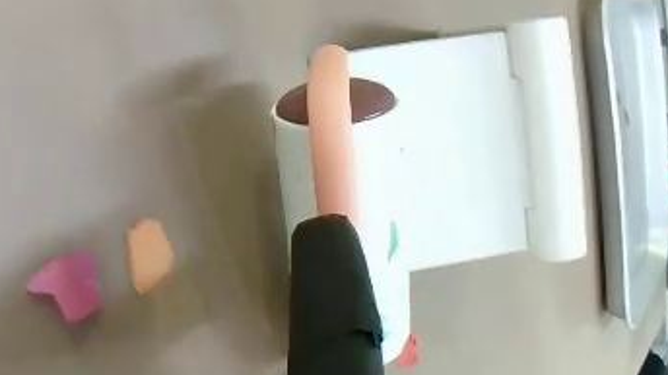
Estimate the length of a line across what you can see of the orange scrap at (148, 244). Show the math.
Physical size ≈ 2.2 cm
Edge pixels: (145, 220), (155, 286)
Size in pixels = √((155 - 145)² + (286 - 220)²) = 67 px
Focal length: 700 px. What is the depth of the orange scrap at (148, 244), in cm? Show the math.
Distance from the camera = focal length × physical size / size in pixels = 700 × 2.2 / 67 = 23.0 cm
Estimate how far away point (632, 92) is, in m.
0.797
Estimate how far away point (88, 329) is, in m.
0.209
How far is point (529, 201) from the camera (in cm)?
30.6
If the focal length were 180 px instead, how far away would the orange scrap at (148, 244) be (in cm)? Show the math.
Distance from the camera = focal length × physical size / size in pixels = 180 × 2.2 / 67 = 5.9 cm
